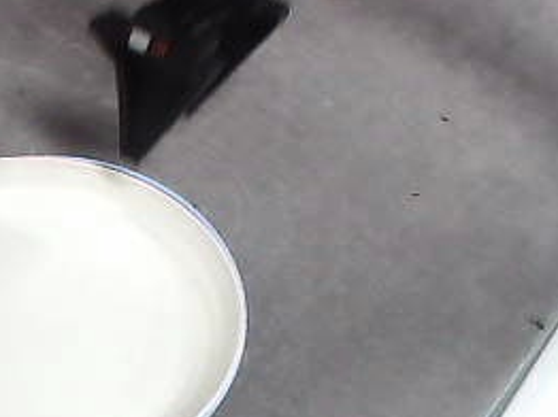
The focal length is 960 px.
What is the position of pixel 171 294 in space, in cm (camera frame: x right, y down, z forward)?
(-5.7, 4.6, 50.8)

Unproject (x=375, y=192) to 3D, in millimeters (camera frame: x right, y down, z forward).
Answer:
(58, -9, 592)

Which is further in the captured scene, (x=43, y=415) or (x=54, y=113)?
(x=54, y=113)

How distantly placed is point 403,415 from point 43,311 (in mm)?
194

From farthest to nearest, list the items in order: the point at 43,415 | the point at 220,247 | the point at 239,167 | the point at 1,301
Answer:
the point at 239,167 → the point at 220,247 → the point at 1,301 → the point at 43,415

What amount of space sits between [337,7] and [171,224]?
0.248 meters

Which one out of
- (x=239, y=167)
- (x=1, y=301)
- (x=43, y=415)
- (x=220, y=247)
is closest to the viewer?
(x=43, y=415)

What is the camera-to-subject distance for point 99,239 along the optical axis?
52.3 centimetres

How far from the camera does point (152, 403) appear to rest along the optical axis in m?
0.471

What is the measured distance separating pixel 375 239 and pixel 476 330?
0.255 ft

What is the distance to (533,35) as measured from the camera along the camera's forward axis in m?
0.719

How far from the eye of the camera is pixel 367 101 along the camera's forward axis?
2.112 ft

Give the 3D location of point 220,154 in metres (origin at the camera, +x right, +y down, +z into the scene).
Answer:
(-0.036, -0.033, 0.590)

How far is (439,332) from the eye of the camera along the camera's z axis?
20.99 inches

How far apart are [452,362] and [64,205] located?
0.229 m

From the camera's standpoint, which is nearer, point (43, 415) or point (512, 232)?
point (43, 415)

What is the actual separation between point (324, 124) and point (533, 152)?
0.448 feet

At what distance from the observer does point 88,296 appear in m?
0.502

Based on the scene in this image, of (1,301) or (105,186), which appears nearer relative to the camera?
(1,301)

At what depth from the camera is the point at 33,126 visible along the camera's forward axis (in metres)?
0.580

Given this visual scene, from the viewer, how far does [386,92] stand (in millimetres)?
652

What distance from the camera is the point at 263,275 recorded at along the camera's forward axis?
21.09 inches

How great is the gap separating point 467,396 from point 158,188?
20.4 cm
